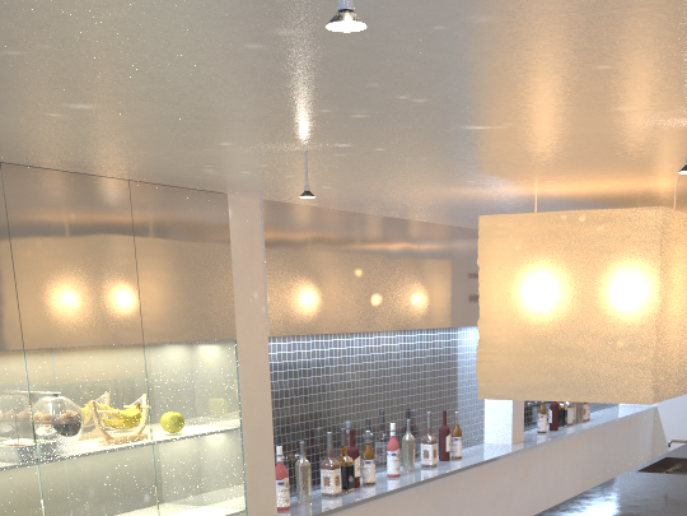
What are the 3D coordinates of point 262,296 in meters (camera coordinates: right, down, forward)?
(-0.21, 0.10, 2.91)

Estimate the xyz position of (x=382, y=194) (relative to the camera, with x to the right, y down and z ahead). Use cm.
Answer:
(10, -14, 282)

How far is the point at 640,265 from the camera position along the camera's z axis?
2448mm

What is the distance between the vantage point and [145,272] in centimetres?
251

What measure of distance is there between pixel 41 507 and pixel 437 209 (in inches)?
60.5

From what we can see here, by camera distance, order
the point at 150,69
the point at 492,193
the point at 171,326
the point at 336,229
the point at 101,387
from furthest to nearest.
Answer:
the point at 336,229 > the point at 492,193 > the point at 171,326 > the point at 101,387 > the point at 150,69

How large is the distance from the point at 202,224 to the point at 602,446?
3.06 metres

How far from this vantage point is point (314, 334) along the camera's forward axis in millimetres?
3343

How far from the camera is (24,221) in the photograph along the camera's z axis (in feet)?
7.32

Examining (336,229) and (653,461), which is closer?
(336,229)

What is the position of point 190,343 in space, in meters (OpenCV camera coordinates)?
(-0.36, 0.20, 2.62)

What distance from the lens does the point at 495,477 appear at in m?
4.00

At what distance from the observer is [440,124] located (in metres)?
1.78

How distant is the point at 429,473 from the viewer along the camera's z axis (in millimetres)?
3610

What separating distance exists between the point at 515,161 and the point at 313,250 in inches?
40.0

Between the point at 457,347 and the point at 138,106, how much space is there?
8.95ft

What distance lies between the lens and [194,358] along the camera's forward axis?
263 cm

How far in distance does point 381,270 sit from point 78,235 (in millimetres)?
1278

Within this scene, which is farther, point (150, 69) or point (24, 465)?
point (24, 465)

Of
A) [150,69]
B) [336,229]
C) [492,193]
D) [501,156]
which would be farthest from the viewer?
[336,229]

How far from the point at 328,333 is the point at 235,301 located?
0.43 metres

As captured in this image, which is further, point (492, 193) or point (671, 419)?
point (671, 419)

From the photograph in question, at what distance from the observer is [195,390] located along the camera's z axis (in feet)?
8.60
